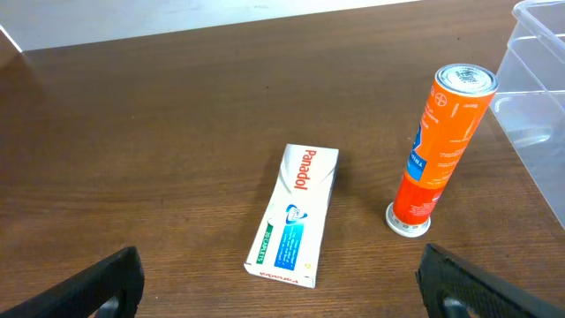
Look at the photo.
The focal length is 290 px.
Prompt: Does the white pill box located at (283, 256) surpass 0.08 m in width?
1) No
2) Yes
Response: 1

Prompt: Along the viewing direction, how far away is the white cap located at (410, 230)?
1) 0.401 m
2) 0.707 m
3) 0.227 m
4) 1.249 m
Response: 3

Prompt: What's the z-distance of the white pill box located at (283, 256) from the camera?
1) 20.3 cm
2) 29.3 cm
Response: 1

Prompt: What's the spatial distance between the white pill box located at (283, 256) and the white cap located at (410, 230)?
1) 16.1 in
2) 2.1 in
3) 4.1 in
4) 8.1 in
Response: 3

